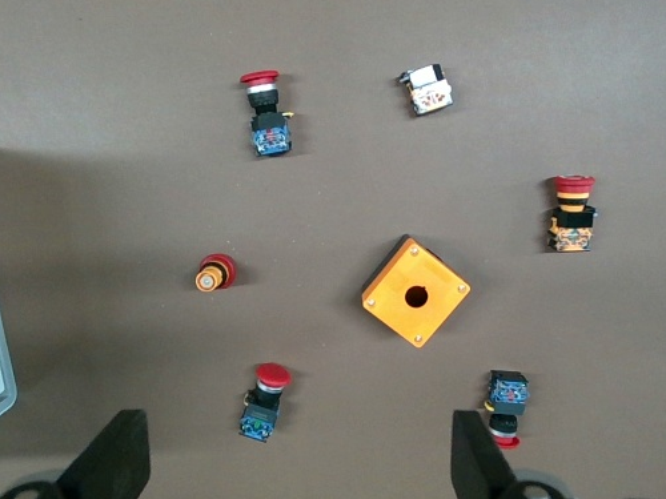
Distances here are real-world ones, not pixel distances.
The distance of the point at (88, 172) from the point at (352, 237) is about 28.1 centimeters.
Relative to the camera, the point at (88, 172) sits at a depth of 53.6 centimeters.
The z-distance from the camera to the point at (7, 467) is 60.4 centimeters.
The camera is separated from the point at (97, 200) by 54.1 centimeters.
The point at (349, 19) appears at a camera distance of 49.9 centimeters.
Straight-line distance, the point at (209, 108) to the point at (513, 124): 30.5 centimeters.
The point at (513, 124) appears at a camera distance of 51.3 centimeters.
